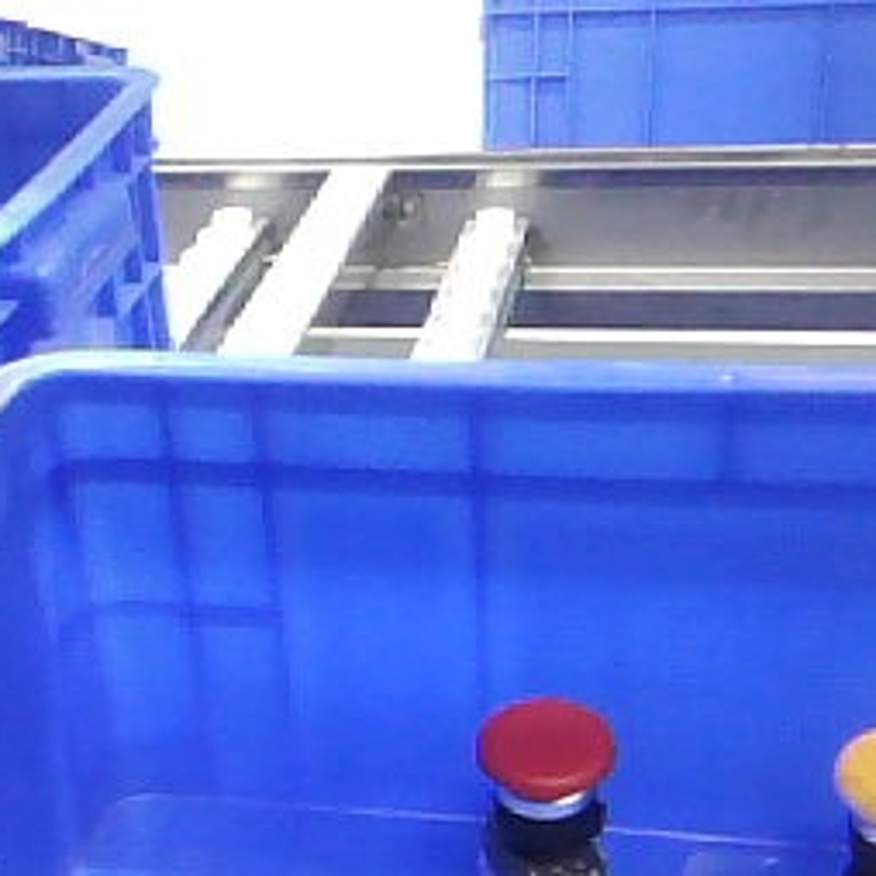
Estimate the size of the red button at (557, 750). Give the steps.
Physical size ≈ 3.6 cm
Edges: (481, 750), (615, 750)
Size in the image = 615 - 481 = 134 px
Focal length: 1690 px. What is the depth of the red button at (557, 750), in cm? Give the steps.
Depth = focal length × physical size / size in the image = 1690 × 3.6 / 134 = 45.4 cm
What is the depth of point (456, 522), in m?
0.49
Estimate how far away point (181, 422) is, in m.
0.50
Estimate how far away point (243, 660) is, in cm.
54.1
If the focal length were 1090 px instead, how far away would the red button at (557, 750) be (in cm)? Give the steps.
Depth = focal length × physical size / size in the image = 1090 × 3.6 / 134 = 29.3 cm
